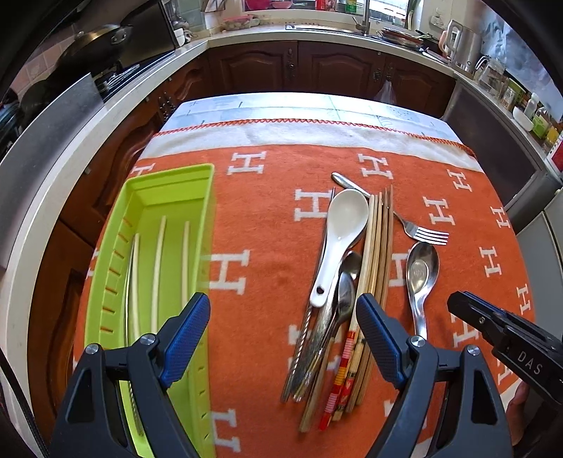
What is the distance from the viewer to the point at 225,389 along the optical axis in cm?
14.8

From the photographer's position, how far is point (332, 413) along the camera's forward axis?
12.9cm

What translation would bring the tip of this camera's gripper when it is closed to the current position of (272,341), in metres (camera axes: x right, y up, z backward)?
(-0.007, -0.051, -0.039)

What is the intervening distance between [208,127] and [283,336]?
0.34 m

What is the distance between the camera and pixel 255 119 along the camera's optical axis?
1.068 feet

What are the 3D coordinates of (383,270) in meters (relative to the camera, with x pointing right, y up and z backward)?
(0.097, -0.029, -0.187)

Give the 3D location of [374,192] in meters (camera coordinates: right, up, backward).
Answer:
(0.116, 0.057, -0.245)

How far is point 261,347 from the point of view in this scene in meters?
0.17

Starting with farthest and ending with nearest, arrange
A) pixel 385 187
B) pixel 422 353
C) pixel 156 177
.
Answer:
pixel 385 187 > pixel 156 177 > pixel 422 353

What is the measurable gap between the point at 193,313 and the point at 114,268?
0.16 meters

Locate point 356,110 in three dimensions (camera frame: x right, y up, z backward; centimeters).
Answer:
(15.0, 25.4, -35.5)

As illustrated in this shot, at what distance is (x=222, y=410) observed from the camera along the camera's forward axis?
0.14 meters

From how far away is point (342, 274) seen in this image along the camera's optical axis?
7.34 inches

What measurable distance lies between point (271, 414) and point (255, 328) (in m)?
0.08

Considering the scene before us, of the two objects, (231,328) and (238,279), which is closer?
(231,328)

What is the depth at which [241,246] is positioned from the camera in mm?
213

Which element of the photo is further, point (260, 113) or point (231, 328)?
point (260, 113)

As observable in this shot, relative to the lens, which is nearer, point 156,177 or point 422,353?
point 422,353

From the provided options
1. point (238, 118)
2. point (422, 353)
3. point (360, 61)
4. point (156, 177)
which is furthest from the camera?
point (360, 61)

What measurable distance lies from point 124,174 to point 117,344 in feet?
1.10

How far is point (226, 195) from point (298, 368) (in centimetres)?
19.6

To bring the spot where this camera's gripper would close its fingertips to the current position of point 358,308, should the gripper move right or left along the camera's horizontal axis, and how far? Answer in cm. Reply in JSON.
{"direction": "right", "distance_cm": 4.3}

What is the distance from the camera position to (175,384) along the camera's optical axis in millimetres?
145

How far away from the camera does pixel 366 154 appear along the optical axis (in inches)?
11.00

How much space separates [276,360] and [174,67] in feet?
2.20

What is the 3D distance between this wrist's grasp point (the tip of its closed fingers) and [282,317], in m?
0.06

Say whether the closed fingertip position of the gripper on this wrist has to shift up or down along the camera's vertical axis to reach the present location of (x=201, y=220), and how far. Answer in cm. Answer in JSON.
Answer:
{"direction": "up", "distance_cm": 5.0}
